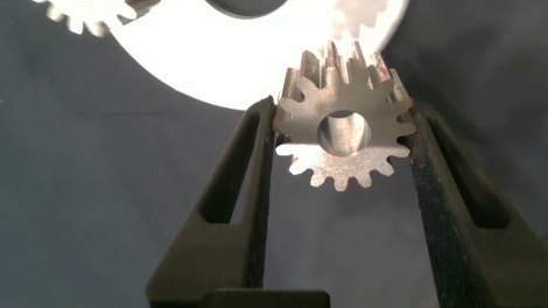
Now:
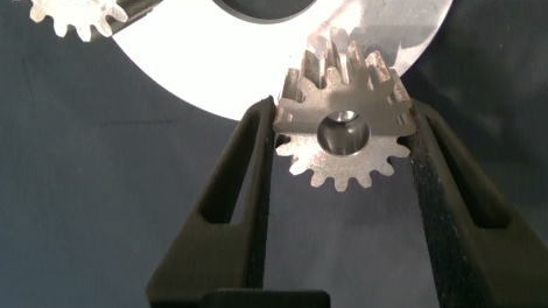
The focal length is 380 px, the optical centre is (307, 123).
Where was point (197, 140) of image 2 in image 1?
[189, 129]
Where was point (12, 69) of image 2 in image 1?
[19, 67]
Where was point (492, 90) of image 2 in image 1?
[446, 77]
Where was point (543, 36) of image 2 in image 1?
[485, 29]
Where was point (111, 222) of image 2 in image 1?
[107, 211]
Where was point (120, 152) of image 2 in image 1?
[118, 143]
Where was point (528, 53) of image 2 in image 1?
[474, 43]
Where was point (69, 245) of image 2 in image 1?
[66, 237]
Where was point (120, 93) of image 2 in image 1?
[119, 88]
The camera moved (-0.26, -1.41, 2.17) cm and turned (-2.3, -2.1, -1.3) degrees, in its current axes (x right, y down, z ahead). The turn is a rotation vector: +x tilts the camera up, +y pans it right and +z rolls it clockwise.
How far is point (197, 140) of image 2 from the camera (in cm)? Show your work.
Match in image 1: (189, 129)
Lens distortion: small
Corrected for the turn = (189, 129) rotated by (2.3, 2.1, 1.3) degrees = (204, 111)
Parallax in y = 111 - 140 = -29 px
Pixels from centre = 111 - 123 = -12 px
Depth = (focal length · move down - pixels from centre · move ahead) / parallax = (380 · (-1.41) - (-12) · 2.17) / (-29) = (-535.8 - (-26.04)) / (-29) = -509.76 / (-29) = 17.6 cm
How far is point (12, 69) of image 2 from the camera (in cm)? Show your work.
Match in image 1: (19, 67)
Lens distortion: small
Corrected for the turn = (19, 67) rotated by (2.3, 2.1, 1.3) degrees = (40, 47)
Parallax in x = 40 - 12 = 28 px
Pixels from centre = 40 - 307 = -267 px
Depth = (focal length · move right - pixels from centre · move ahead) / parallax = (380 · (-0.26) - (-267) · 2.17) / 28 = (-98.8 - (-579.39)) / 28 = 480.59 / 28 = 17.2 cm
